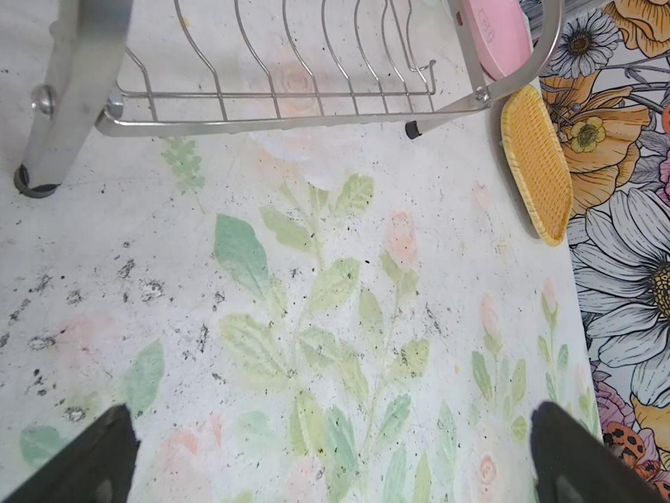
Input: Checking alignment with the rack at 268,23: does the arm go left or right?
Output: left
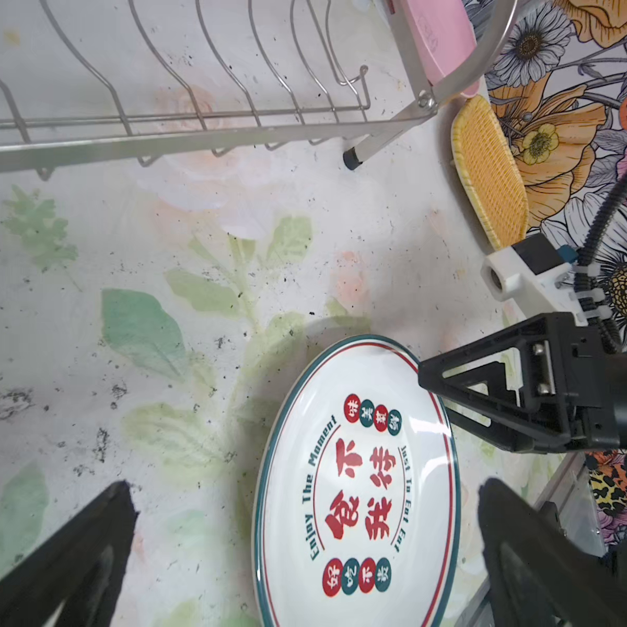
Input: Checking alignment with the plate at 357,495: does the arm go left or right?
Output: right
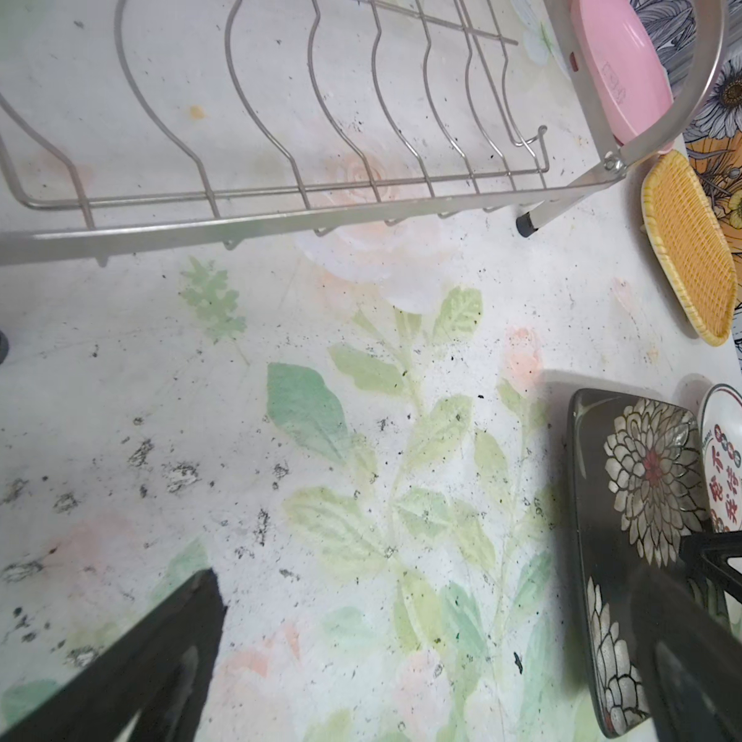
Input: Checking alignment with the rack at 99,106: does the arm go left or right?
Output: left
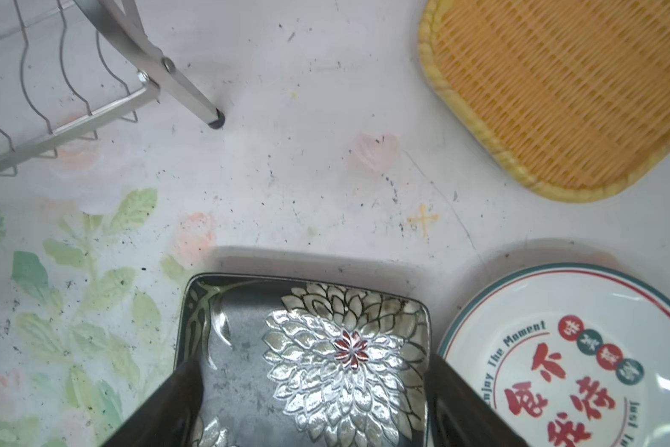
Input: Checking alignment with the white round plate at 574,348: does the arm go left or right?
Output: right
